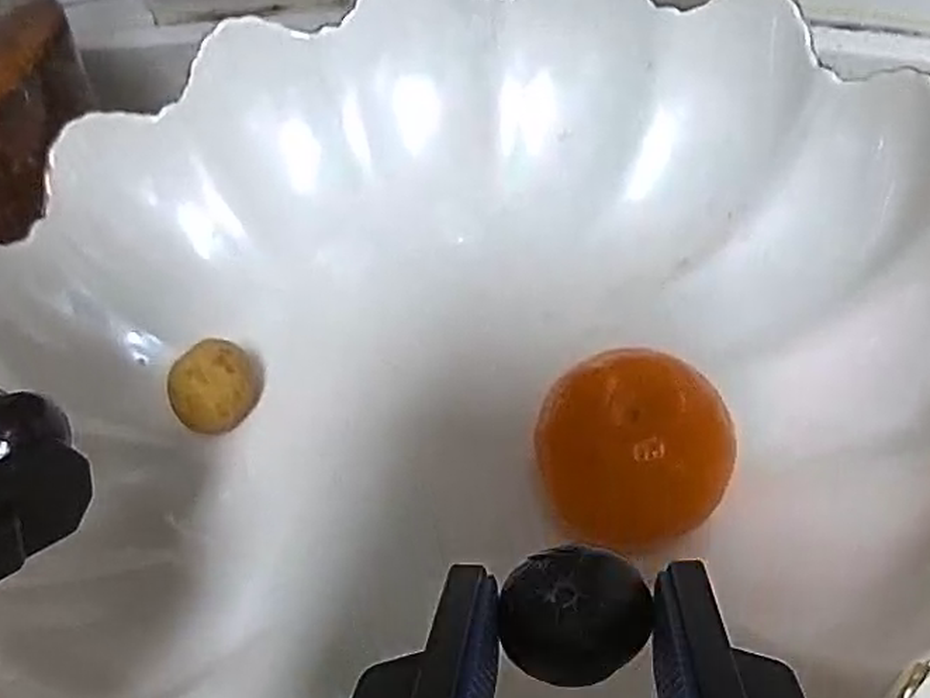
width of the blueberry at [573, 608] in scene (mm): 21
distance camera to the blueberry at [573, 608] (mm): 116
